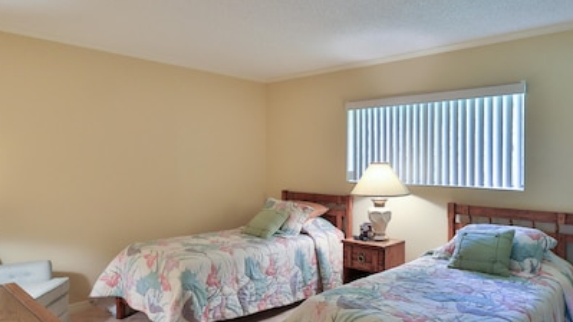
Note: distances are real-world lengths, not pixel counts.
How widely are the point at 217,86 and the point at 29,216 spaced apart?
2.25 m

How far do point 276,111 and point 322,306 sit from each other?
3445mm

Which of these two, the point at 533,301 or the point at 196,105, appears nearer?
the point at 533,301

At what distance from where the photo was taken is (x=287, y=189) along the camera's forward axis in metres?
5.21

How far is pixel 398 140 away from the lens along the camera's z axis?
13.5 ft

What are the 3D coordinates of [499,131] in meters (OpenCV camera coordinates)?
(1.77, -0.24, 3.43)

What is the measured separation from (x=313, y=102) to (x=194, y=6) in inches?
86.4

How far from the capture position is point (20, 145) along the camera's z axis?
3699 mm

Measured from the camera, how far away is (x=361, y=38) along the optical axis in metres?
3.55

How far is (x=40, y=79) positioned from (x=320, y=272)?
2971 millimetres

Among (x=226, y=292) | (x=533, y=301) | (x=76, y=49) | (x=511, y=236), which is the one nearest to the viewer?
(x=533, y=301)

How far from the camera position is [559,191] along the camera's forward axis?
3115 millimetres

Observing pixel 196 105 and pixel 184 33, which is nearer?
pixel 184 33

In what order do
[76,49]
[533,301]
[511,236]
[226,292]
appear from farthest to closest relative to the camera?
[76,49]
[226,292]
[511,236]
[533,301]

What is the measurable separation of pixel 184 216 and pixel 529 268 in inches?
132

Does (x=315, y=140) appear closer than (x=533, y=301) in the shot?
No

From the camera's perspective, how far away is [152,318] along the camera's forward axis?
127 inches

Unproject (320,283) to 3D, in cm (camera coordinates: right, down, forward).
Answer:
(34, 118, 410)

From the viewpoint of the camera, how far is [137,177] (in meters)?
4.35

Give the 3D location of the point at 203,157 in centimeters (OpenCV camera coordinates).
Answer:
(-91, -4, 486)

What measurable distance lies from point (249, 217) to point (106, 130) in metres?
1.94

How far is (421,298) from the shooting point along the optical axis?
7.58 ft

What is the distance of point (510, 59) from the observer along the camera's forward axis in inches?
133
